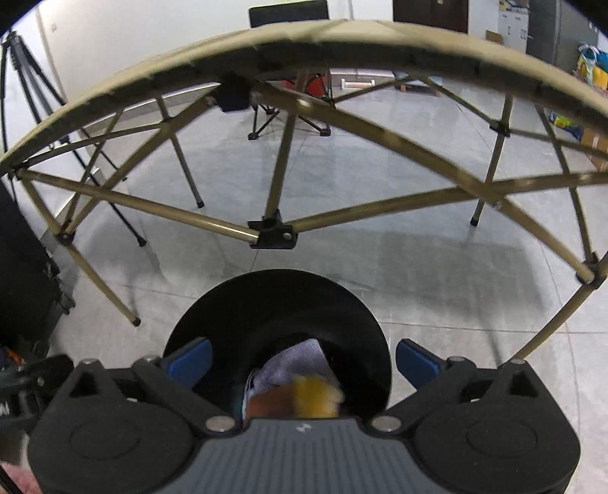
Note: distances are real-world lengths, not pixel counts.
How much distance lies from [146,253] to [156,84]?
74.2 centimetres

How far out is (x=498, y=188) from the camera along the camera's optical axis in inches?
7.00

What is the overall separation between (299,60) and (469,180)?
0.145m

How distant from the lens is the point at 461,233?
2.168 ft

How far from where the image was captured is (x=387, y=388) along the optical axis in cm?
21.6

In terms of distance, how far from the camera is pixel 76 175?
2.936ft

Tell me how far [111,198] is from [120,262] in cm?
59.0

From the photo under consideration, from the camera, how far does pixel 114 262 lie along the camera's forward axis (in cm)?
73.3

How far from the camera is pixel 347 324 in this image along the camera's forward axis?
12.44 inches

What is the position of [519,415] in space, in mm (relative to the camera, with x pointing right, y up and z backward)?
(53, -35, -48)

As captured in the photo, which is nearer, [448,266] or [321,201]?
[448,266]

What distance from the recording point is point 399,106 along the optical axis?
1.228m

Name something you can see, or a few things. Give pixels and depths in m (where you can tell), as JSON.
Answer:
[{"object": "yellow plush toy", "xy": [315, 395], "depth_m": 0.337}, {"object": "round black bin", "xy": [277, 281], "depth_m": 0.306}, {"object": "purple cloth", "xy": [293, 361], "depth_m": 0.404}, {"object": "tripod", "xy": [23, 76]}]

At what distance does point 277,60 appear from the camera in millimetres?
93

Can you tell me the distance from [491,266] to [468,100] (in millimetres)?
1565

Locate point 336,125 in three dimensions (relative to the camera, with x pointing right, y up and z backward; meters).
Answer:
(0.020, 0.096, -0.163)

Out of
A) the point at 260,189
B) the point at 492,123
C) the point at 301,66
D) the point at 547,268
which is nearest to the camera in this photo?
the point at 301,66

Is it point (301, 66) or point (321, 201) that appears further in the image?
point (321, 201)
